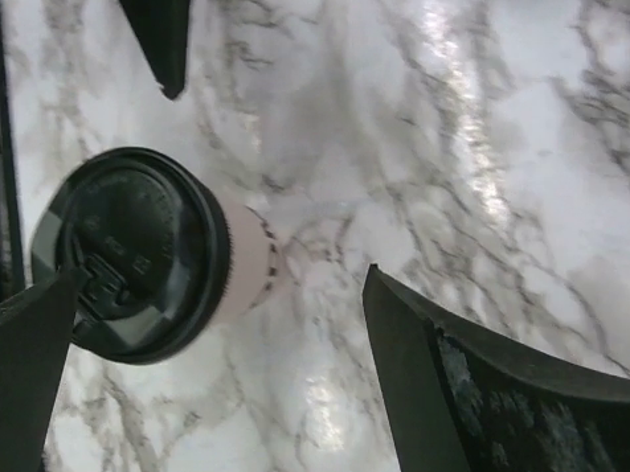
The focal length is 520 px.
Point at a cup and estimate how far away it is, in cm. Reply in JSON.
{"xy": [170, 257], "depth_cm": 19.5}
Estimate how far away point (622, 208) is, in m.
0.24
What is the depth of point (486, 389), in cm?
7.7
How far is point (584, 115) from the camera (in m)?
0.25
